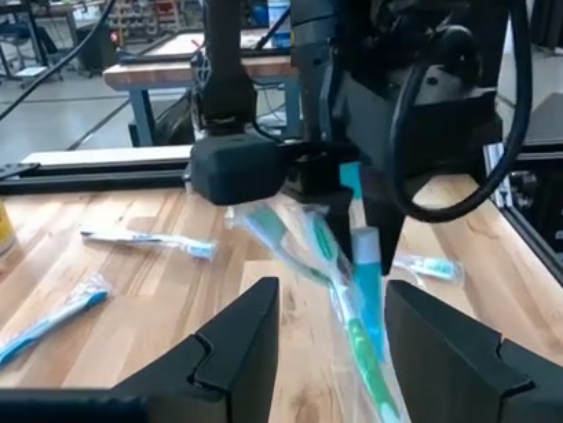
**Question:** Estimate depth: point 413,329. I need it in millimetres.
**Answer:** 85

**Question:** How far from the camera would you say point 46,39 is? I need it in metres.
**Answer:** 5.170

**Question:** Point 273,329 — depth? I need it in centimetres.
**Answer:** 8.9

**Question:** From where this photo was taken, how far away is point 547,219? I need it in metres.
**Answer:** 0.671

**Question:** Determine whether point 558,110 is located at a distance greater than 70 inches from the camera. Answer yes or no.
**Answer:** Yes.

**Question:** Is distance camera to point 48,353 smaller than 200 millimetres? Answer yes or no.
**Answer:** No.

